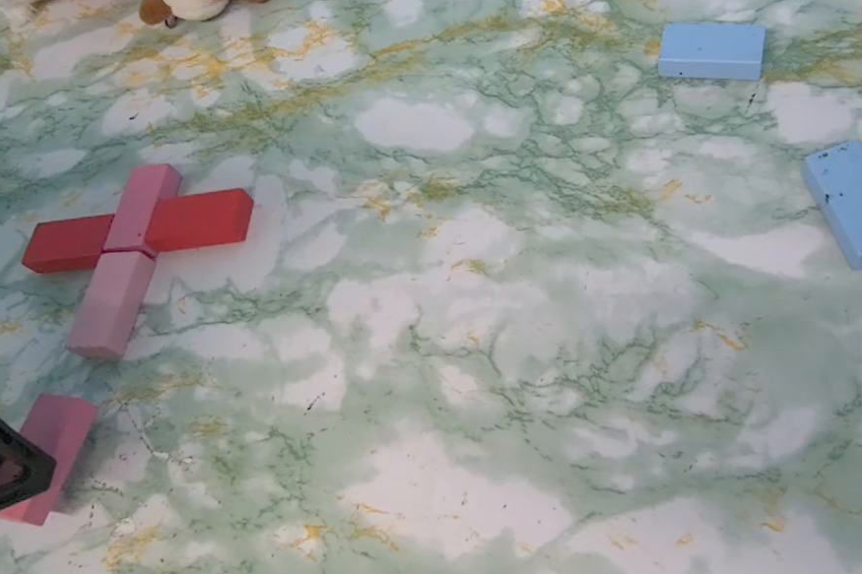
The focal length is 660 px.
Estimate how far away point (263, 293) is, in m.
0.390
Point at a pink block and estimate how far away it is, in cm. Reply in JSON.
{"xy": [120, 279], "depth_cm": 40.3}
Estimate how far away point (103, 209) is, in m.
0.451
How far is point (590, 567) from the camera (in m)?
0.288
